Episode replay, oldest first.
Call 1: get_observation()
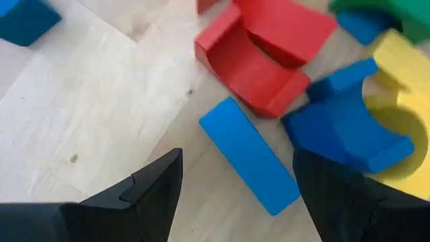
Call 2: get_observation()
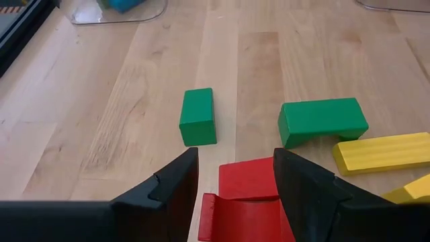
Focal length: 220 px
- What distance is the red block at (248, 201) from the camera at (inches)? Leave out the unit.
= 6.4
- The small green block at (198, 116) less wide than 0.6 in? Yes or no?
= No.
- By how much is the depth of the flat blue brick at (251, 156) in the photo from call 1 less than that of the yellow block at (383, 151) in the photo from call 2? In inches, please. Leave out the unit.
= 1.6
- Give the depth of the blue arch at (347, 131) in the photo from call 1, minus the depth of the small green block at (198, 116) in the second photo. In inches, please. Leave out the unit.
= -2.2
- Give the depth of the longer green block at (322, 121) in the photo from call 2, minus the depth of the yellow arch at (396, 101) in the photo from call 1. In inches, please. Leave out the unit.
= 2.0
